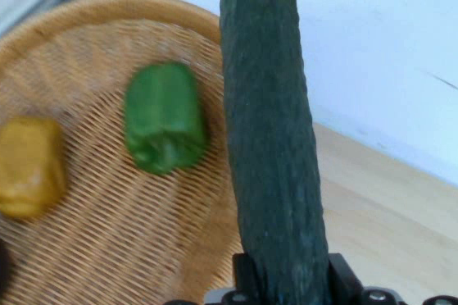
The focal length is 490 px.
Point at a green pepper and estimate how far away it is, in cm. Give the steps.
Location: (165, 118)
Edge pixels: (152, 65), (172, 170)
Size in the image = √((172 - 152)² + (170 - 65)²) = 107 px
Physical size ≈ 8.5 cm
Distance = focal length × physical size / size in the image = 490 × 8.5 / 107 = 38.9 cm
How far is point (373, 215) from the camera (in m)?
0.405
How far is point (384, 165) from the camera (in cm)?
42.0
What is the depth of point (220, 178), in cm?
42.3
